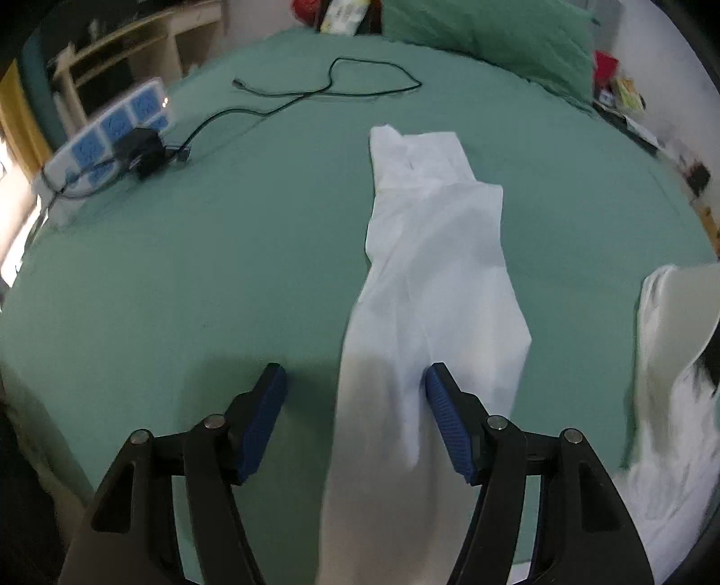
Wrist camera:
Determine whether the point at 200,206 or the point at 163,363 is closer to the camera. Should be the point at 163,363.
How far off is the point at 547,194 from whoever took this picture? That's 19.5 cm.
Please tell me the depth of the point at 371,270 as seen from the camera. About 14.2 cm.
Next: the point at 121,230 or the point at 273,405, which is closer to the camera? It's the point at 273,405.
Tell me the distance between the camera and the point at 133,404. Estimated at 10.3 cm.
